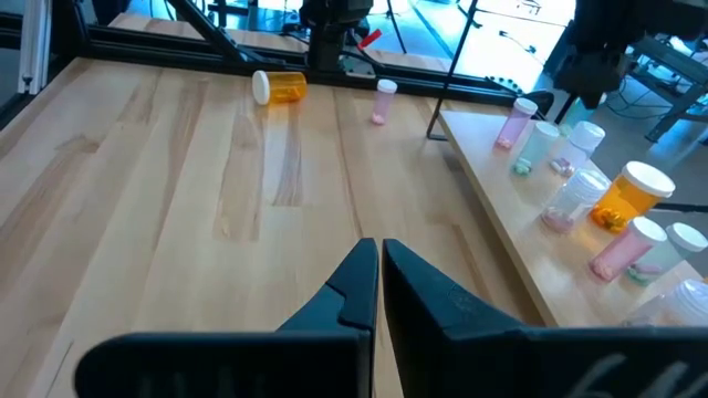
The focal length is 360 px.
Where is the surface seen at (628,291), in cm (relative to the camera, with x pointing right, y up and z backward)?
(25.1, -8.3, -32.1)

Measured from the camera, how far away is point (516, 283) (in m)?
0.362

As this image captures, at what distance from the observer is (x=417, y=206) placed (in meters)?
0.418

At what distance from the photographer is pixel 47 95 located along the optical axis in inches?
17.14

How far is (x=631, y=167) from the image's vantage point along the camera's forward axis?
1.155 ft

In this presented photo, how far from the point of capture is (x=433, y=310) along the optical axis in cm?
6.5

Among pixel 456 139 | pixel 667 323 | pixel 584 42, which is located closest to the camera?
pixel 667 323

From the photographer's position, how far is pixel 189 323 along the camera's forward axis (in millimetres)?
273

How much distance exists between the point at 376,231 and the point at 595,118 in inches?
126.42

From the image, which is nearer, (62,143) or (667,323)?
(667,323)

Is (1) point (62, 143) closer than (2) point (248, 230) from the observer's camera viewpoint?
No

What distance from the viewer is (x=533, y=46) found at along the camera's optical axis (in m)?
3.554

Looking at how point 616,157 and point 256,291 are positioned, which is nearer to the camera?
point 256,291

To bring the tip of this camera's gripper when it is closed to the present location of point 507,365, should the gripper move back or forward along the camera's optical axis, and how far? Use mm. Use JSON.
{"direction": "back", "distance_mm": 68}

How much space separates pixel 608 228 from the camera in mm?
373

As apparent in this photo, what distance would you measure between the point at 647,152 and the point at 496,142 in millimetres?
2909

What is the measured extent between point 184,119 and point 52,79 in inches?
7.42

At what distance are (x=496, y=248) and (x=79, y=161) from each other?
45.0cm

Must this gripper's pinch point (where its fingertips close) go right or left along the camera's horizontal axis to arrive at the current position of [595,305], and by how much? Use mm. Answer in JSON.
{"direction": "right", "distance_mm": 197}

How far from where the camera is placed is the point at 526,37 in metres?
3.679

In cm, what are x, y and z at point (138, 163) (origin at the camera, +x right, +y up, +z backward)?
(-22.8, 3.9, -38.4)

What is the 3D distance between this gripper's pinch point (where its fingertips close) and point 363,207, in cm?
29.1

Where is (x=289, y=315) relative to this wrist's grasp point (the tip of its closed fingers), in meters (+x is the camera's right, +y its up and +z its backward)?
(-0.061, -0.076, -0.183)

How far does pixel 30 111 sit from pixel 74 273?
0.832 feet

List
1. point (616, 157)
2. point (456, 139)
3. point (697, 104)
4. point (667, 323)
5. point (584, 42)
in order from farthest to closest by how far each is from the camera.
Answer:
1. point (697, 104)
2. point (616, 157)
3. point (456, 139)
4. point (584, 42)
5. point (667, 323)

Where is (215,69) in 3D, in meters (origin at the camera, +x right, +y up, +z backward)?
(-0.209, 0.201, -0.551)

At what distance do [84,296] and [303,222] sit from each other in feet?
0.620
